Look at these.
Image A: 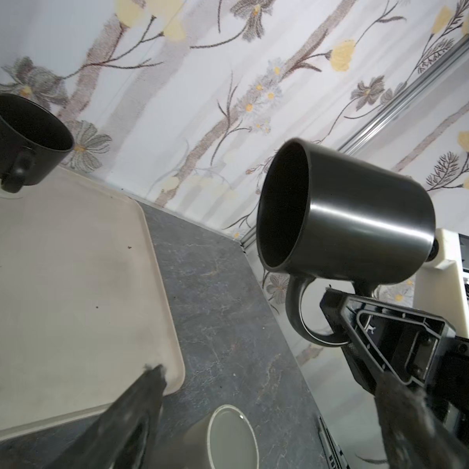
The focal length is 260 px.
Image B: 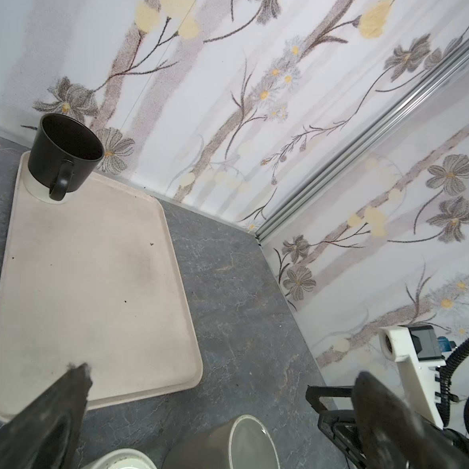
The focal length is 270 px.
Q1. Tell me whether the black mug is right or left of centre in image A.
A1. right

